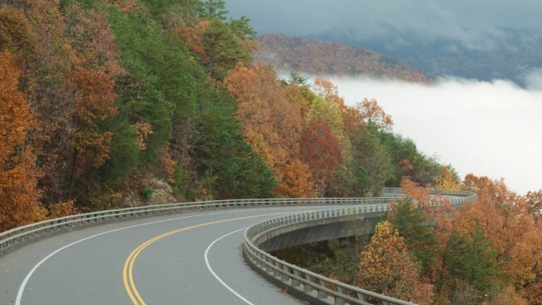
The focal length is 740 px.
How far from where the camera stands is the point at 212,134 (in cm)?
7558

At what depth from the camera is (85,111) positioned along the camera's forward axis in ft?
163

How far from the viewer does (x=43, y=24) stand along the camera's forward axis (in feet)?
146

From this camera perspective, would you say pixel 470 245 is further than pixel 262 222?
Yes

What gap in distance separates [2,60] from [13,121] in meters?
3.24

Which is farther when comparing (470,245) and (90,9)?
(470,245)

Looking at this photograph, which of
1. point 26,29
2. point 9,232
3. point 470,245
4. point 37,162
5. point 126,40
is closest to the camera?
point 9,232

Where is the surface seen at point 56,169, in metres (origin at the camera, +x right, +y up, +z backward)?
(-15.29, -1.23, -52.28)

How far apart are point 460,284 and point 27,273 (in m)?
49.8

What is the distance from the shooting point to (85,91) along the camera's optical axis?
48.8 metres

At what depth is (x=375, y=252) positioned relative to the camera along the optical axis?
6510cm

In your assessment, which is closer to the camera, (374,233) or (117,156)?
(117,156)

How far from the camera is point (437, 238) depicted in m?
77.4

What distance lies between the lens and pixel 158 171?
65.8 meters

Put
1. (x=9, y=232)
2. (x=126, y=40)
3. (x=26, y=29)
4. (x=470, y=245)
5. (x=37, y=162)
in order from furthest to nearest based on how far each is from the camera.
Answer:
1. (x=470, y=245)
2. (x=126, y=40)
3. (x=37, y=162)
4. (x=26, y=29)
5. (x=9, y=232)

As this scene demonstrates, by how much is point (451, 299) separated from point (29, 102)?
43.3m

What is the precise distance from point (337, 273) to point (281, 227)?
66.0ft

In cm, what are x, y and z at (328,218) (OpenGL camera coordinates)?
(486, -555, -6333)

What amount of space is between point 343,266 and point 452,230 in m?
12.2

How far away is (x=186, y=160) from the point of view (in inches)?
2866

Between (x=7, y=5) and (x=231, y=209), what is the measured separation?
2896cm

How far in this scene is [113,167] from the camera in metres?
53.6

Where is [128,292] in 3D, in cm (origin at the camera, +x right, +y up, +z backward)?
(-427, -420, -2220)
